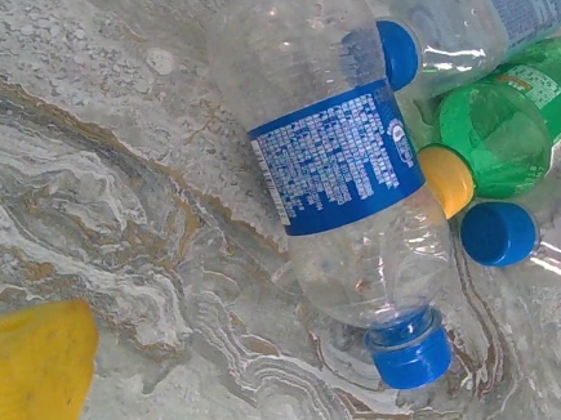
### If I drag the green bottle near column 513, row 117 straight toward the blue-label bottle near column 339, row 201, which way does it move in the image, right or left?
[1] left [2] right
[1] left

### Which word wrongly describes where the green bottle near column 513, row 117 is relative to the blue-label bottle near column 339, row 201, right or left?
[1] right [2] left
[2] left

